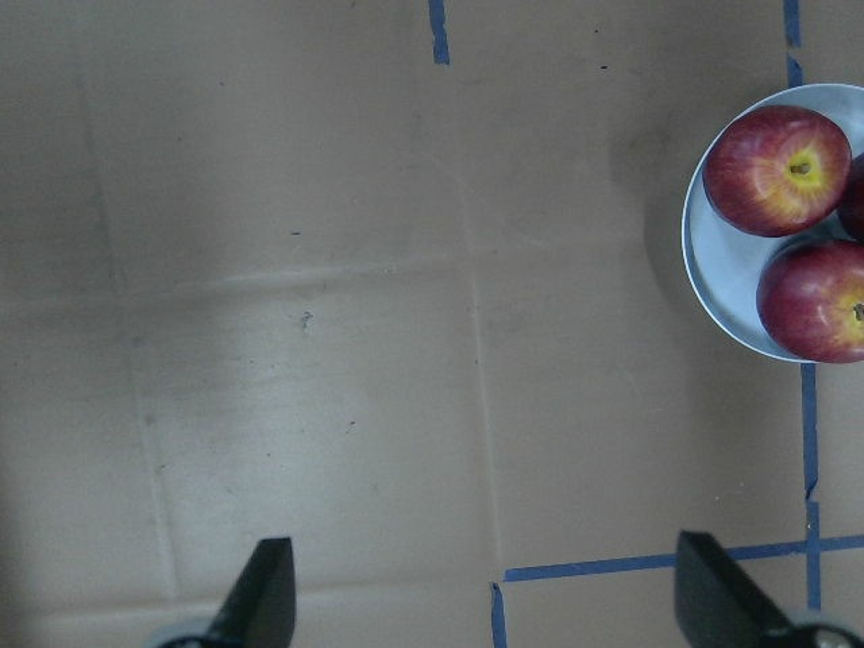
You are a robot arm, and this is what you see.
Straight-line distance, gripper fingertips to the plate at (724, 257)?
0.348 m
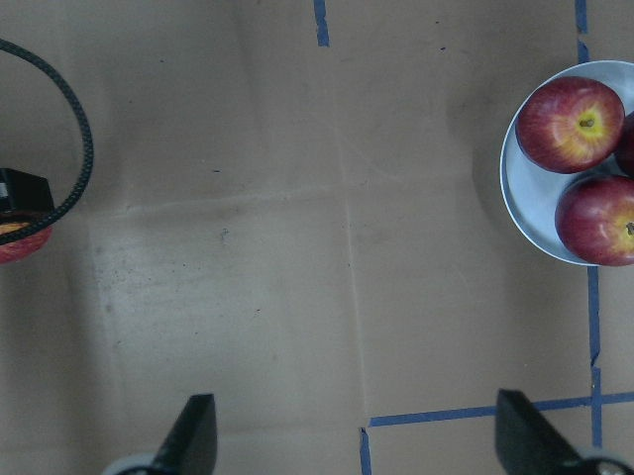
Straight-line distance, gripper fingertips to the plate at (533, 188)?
0.348 m
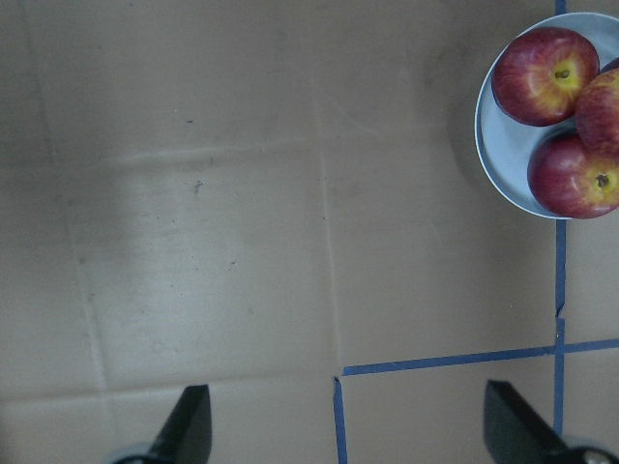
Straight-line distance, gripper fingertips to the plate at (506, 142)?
0.350 m
